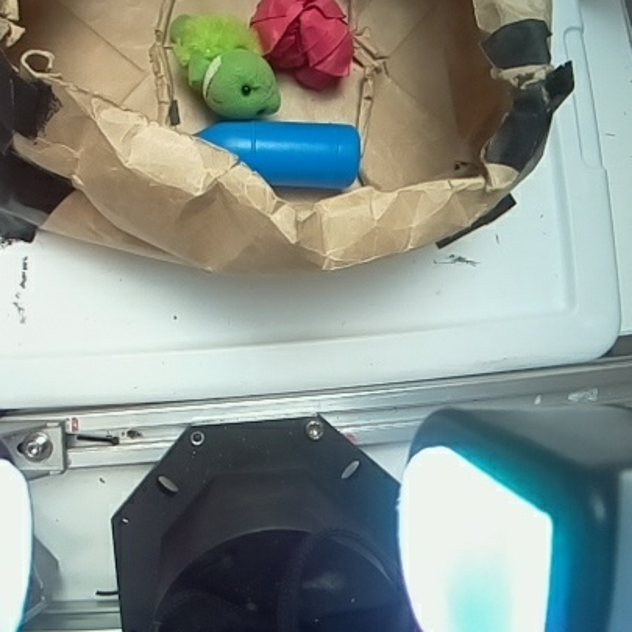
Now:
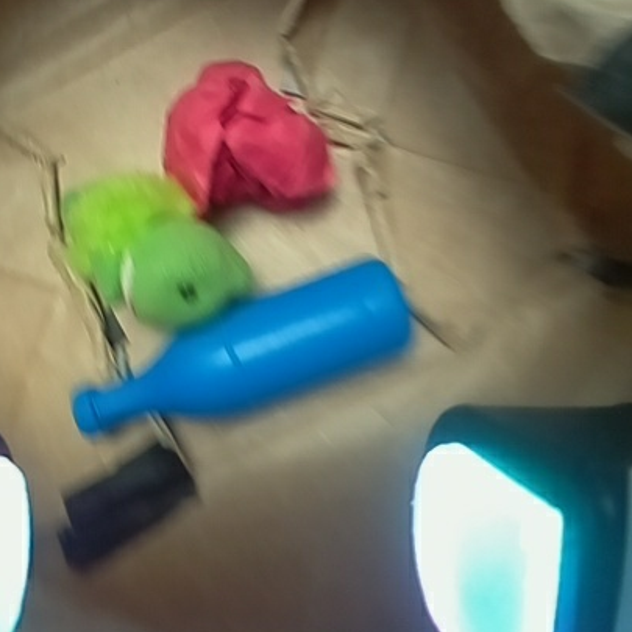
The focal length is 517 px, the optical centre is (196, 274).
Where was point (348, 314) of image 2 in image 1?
[326, 148]
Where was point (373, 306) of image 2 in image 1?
[342, 150]
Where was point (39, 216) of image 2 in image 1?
[152, 24]
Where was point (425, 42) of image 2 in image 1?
[432, 24]
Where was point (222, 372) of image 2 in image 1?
[242, 149]
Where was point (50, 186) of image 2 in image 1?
[167, 9]
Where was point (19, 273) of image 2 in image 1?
[123, 55]
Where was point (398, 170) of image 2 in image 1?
[385, 91]
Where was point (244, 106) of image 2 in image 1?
[318, 4]
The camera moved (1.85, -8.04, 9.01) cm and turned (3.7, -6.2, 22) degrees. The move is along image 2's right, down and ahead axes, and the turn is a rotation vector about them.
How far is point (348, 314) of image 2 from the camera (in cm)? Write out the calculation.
Match in image 1: (326, 148)
Lens distortion: small
With the camera's turn undone = (326, 148) rotated by (-3.7, 6.2, -22) degrees = (331, 129)
Shift in y = 129 - 314 = -185 px
Pixels from centre = 129 - 274 = -145 px
Depth = (focal length * move down - pixels from centre * move ahead) / shift = (517 * (-8.04) - (-145) * 9.01) / (-185) = (-4156.68 - (-1306.45)) / (-185) = -2850.23 / (-185) = 15.4 cm
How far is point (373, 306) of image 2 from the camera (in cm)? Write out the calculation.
Match in image 1: (342, 150)
Lens distortion: small
With the camera's turn undone = (342, 150) rotated by (-3.7, 6.2, -22) degrees = (348, 124)
Shift in y = 124 - 306 = -182 px
Pixels from centre = 124 - 274 = -150 px
Depth = (focal length * move down - pixels from centre * move ahead) / shift = (517 * (-8.04) - (-150) * 9.01) / (-182) = (-4156.68 - (-1351.5)) / (-182) = -2805.18 / (-182) = 15.4 cm
